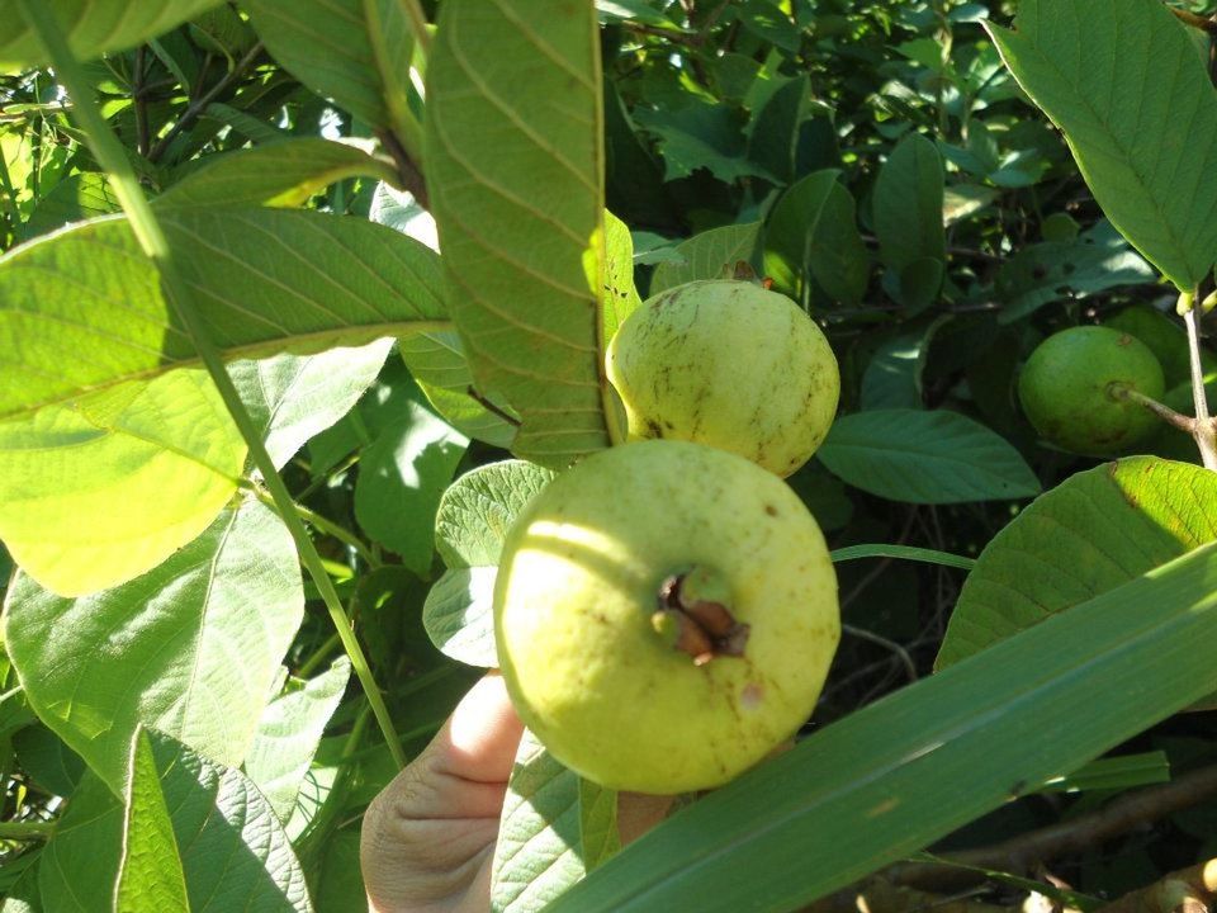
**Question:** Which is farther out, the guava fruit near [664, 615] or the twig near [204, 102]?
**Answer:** The twig

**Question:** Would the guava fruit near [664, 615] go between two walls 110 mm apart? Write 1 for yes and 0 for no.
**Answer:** 1

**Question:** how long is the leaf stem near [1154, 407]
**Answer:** Approximately 26 mm

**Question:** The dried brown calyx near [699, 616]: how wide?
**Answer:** Approximately 16 mm

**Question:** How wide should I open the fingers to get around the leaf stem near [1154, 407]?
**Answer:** Approximately 3 mm

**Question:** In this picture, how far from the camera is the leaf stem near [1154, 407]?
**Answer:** Approximately 437 mm

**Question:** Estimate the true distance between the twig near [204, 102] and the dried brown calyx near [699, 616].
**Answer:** Approximately 437 mm

